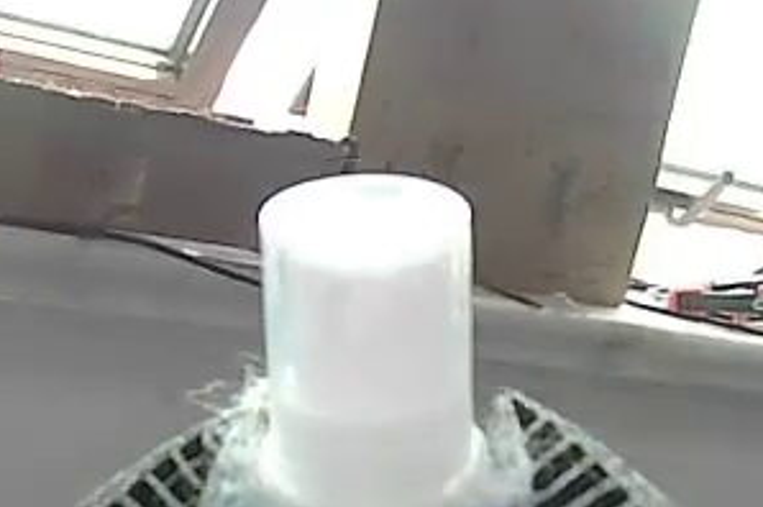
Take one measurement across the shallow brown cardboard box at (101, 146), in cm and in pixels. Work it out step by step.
Actual size ≈ 5.1 cm
Opposite edges: (88, 226), (109, 100)
Apparent size = √((109 − 88)² + (226 − 100)²) = 128 px
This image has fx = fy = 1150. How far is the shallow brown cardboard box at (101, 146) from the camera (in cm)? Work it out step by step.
Depth = focal length × actual size / apparent size = 1150 × 5.1 / 128 = 45.8 cm
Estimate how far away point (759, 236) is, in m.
1.24
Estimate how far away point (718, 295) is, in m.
0.69
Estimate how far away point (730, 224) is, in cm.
121.1
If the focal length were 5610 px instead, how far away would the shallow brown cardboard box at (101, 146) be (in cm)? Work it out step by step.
Depth = focal length × actual size / apparent size = 5610 × 5.1 / 128 = 223.5 cm
